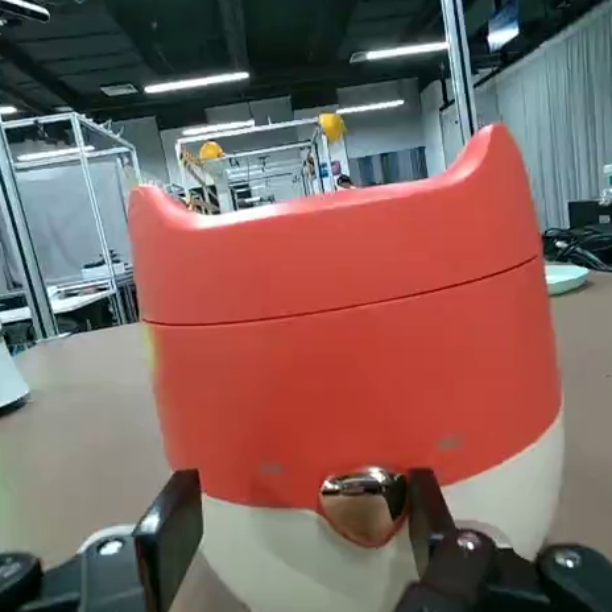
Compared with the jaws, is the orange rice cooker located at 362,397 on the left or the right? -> Right.
